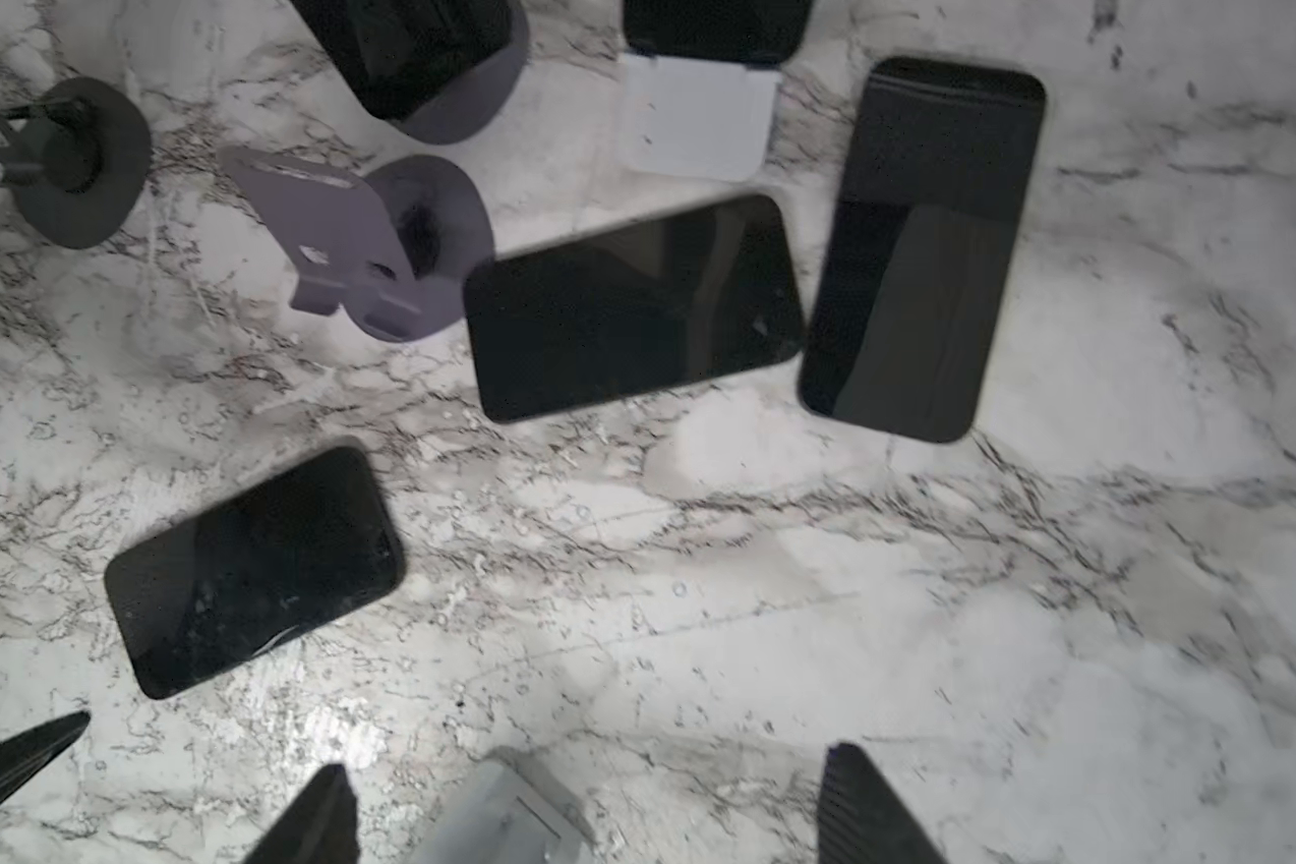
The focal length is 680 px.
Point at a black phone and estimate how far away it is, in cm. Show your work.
Position in the image: (281, 558)
Endpoints: (122, 634), (385, 509)
Size in the image = √((385 − 122)² + (634 − 509)²) = 291 px
True size ≈ 14.7 cm
Distance from the camera = focal length × true size / size in the image = 680 × 14.7 / 291 = 34.4 cm
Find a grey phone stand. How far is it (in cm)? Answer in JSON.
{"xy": [63, 147], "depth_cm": 36.1}
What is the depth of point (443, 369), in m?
0.329
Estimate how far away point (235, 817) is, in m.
0.337
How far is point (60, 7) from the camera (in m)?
0.373
